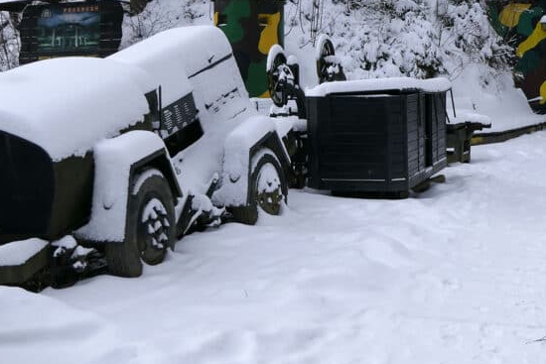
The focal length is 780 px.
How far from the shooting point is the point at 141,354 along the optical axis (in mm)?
4201

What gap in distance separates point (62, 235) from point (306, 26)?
16.9 meters

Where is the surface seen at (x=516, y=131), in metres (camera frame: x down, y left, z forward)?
(-1.21, -5.82, 18.30)

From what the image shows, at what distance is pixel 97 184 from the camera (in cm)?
544

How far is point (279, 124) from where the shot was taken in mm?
8849

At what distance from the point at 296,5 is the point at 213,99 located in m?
14.7

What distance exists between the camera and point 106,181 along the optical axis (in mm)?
5397

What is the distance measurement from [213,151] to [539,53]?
1625 cm

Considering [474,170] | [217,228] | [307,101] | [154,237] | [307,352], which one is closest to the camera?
[307,352]

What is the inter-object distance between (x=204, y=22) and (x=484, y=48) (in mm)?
7727

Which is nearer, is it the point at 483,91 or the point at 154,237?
the point at 154,237

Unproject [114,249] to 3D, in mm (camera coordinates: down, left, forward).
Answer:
(469, 1101, 5483)

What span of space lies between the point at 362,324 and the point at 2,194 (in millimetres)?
2458

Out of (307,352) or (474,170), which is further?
(474,170)

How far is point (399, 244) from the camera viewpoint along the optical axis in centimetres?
701

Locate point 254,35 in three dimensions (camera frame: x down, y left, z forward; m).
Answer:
(-2.62, 0.32, 13.82)

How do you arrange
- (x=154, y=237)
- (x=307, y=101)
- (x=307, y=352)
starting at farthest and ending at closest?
(x=307, y=101) > (x=154, y=237) > (x=307, y=352)

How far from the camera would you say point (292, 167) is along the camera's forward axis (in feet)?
31.1

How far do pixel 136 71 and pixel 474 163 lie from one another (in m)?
8.37

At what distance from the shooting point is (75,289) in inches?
210

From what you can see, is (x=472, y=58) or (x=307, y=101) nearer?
(x=307, y=101)

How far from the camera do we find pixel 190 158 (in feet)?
23.9

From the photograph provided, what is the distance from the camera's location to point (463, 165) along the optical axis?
1305cm
